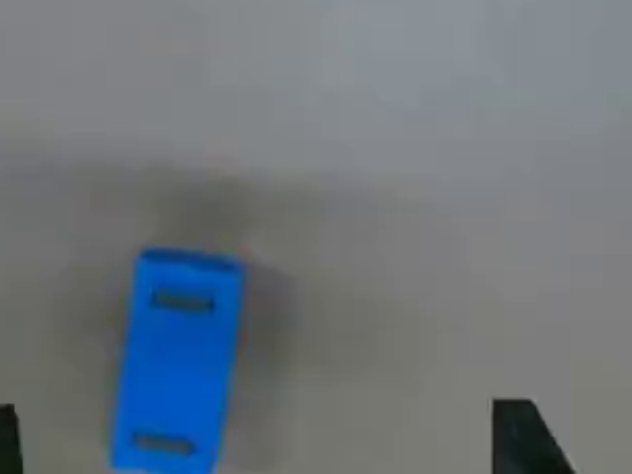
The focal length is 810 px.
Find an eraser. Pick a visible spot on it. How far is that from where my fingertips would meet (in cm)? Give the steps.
Where the fingertips would meet: at (263, 406), depth ≈ 15.6 cm
Eraser: at (177, 359), depth ≈ 39.5 cm
Ahead = object depth - fingertip depth = 39.5 - 15.6 = 23.9 cm
Right of the fingertips ≈ -5.6 cm
Down from the fingertips ≈ 6.1 cm
Distance = √(ahead² + right² + down²) = √(23.9² + (-5.6)² + 6.1²) = 25.3 cm
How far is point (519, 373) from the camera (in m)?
0.423
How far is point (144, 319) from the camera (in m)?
0.393
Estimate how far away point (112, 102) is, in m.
0.422
